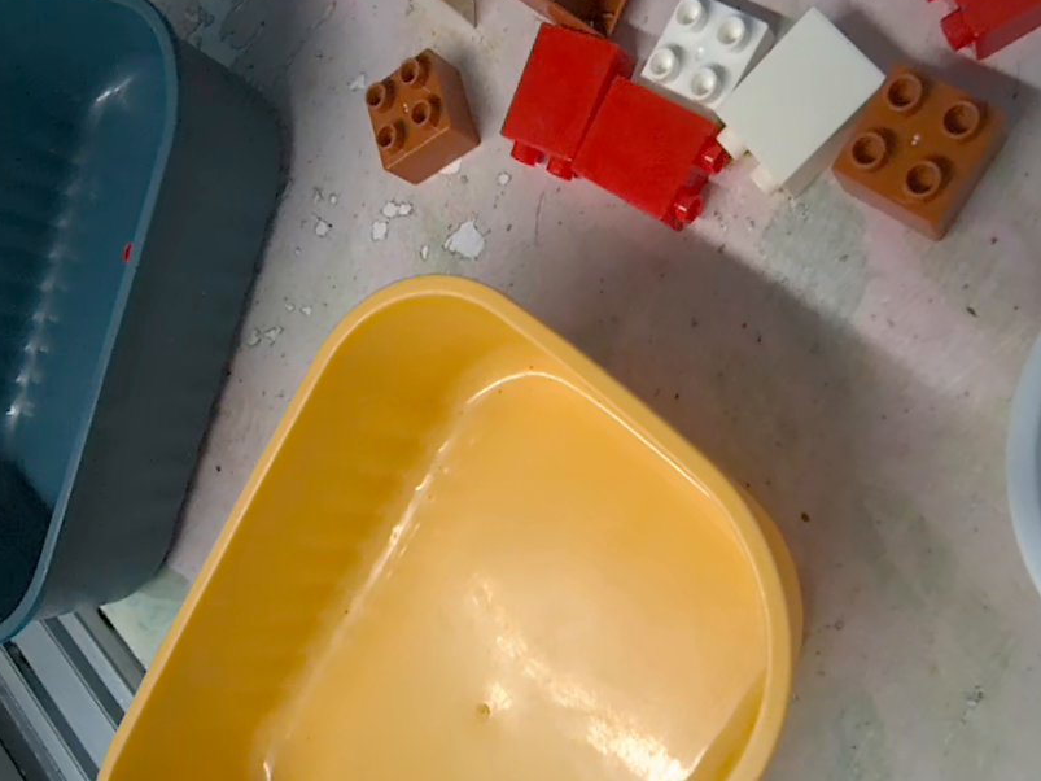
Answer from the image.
Query: Between the brown brick @ (926,136) and the yellow tray @ (441,753), how far is it?
A. 12.8 centimetres B. 23.8 centimetres C. 44.4 centimetres
Result: B
Query: Do you know how wide the brown brick @ (926,136) is?
A. 2.3 centimetres B. 7.8 centimetres C. 3.4 centimetres D. 5.2 centimetres
Result: C
Query: Give the depth of the brown brick @ (926,136) relative to the camera.
A. 4.6 centimetres B. 23.2 centimetres C. 13.5 centimetres D. 7.9 centimetres
Result: B
